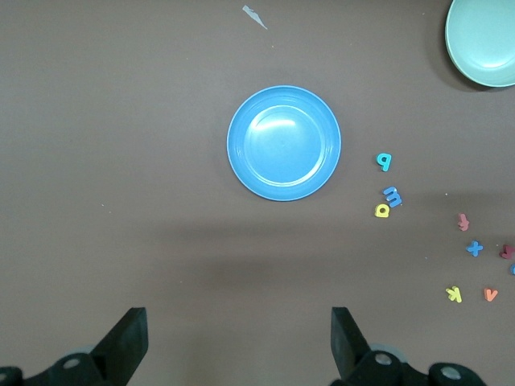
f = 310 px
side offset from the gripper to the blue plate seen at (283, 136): 5.1 cm right
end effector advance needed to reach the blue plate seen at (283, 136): 40.1 cm
